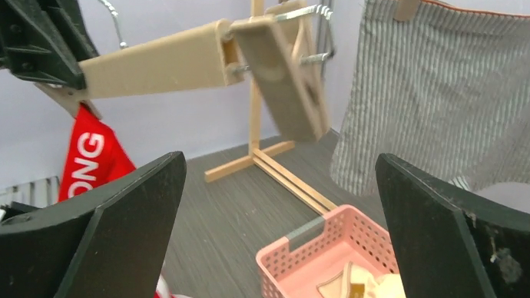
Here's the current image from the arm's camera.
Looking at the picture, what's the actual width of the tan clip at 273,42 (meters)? I'd estimate 0.025 meters.
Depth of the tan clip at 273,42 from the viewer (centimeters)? Looks like 11.5 centimeters.
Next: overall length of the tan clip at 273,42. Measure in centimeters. About 5.2 centimeters, I think.
